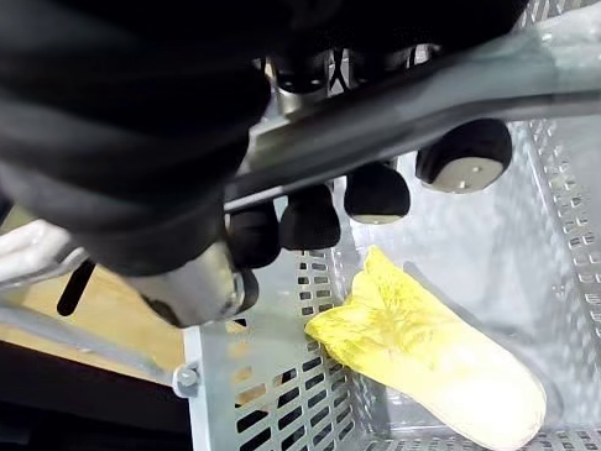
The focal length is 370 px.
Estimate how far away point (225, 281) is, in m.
0.091
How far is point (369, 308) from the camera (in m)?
0.316
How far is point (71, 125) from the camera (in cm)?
4.6
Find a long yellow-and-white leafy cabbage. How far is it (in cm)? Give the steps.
Position in the image: (437, 360)
Edges: (408, 396), (466, 322)
Size in the image = √((466 − 408)² + (396 − 322)²) = 94 px
Real size ≈ 7.2 cm
Depth = focal length × real size / size in the image = 370 × 7.2 / 94 = 28.3 cm
